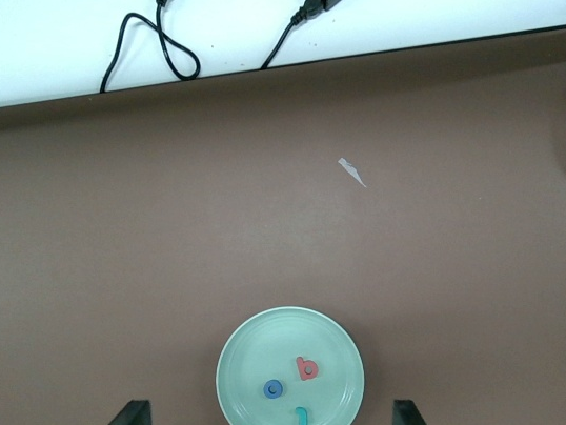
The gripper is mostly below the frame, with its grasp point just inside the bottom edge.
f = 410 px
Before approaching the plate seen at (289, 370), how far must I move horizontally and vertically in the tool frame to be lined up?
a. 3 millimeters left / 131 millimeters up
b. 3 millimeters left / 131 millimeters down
b. 3 millimeters left / 131 millimeters down
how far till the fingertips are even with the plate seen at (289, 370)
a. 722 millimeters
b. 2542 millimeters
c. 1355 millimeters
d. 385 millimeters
d. 385 millimeters
